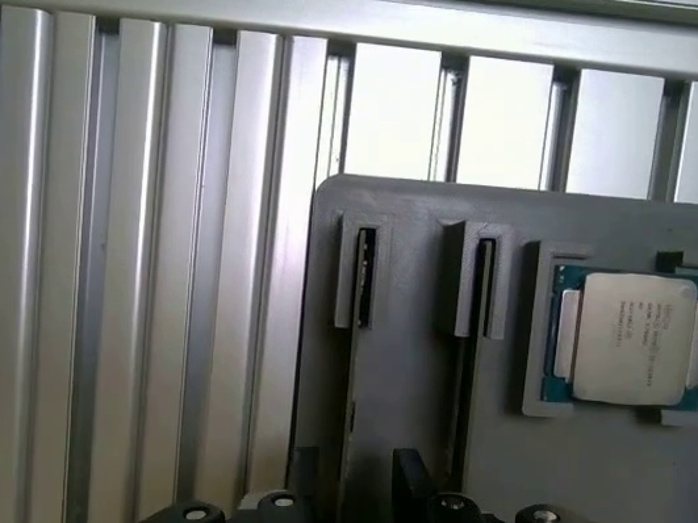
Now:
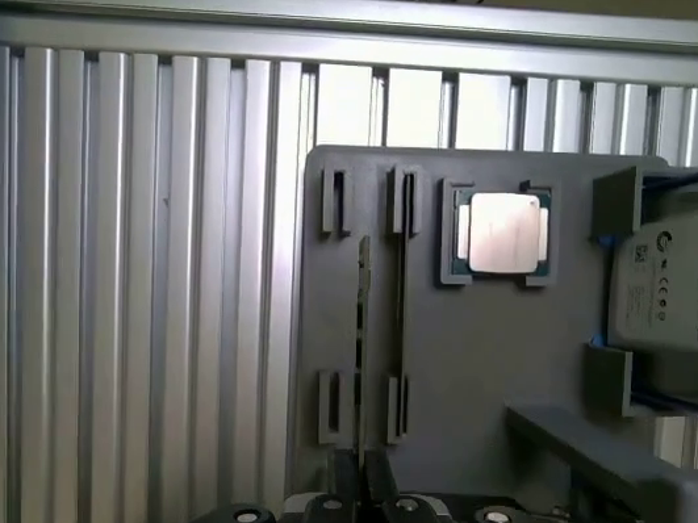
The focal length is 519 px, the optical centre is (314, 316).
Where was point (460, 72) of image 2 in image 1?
[583, 68]
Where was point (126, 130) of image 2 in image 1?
[46, 129]
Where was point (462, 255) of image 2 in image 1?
[560, 372]
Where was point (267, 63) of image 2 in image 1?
[272, 37]
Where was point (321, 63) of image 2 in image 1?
[359, 42]
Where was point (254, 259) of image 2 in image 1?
[230, 343]
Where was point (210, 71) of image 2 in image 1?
[180, 44]
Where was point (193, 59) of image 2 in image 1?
[154, 25]
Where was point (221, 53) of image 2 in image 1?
[198, 18]
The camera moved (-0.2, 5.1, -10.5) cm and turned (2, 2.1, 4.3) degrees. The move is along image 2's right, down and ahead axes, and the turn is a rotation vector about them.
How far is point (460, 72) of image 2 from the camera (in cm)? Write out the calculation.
In image 1: (583, 68)
Lens distortion: small
With the camera's turn undone = (583, 68) rotated by (-2, -2.1, -4.3) degrees = (537, 76)
Parallax in x = 537 - 460 = 77 px
Pixels from centre = 537 - 314 = 223 px
Depth = (focal length * move right - pixels from centre * move ahead) / parallax = (519 * (-0.2) - 223 * (-10.5)) / 77 = (-103.8 - (-2341.5)) / 77 = 2237.7 / 77 = 29.1 cm
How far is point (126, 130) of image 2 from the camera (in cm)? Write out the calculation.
In image 1: (46, 129)
Lens distortion: small
With the camera's turn undone = (46, 129) rotated by (-2, -2.1, -4.3) degrees = (12, 167)
Parallax in x = 12 - 126 = -114 px
Pixels from centre = 12 - 314 = -302 px
Depth = (focal length * move right - pixels from centre * move ahead) / parallax = (519 * (-0.2) - (-302) * (-10.5)) / (-114) = (-103.8 - 3171) / (-114) = -3274.8 / (-114) = 28.7 cm
